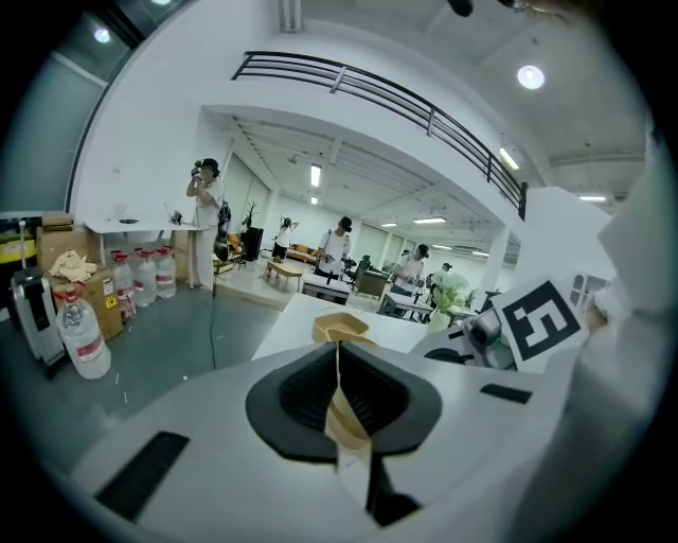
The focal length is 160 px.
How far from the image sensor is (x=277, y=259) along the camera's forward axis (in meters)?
3.667

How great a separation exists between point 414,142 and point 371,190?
7.411 feet

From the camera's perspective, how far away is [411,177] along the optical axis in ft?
8.433

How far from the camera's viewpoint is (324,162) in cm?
305.0

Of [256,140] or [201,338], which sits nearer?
[201,338]

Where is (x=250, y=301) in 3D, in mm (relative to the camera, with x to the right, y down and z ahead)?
(-1167, 490, 2006)

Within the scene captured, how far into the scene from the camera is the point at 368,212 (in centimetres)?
482.3

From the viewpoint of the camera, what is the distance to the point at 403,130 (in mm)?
1561

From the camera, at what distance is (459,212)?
10.214ft

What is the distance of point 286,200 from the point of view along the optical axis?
4.983 metres

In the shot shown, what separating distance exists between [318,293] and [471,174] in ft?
9.775

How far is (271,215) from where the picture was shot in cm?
504.0

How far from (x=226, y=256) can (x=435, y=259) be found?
562.3 centimetres

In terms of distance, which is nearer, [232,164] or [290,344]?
[290,344]

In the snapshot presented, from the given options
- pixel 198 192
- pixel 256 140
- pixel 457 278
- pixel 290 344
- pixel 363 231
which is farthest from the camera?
pixel 363 231

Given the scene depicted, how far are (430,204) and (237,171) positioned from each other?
4.615 m

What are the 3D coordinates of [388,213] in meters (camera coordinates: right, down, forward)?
(1.593, -1.593, 4.587)

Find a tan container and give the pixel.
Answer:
[341,328]
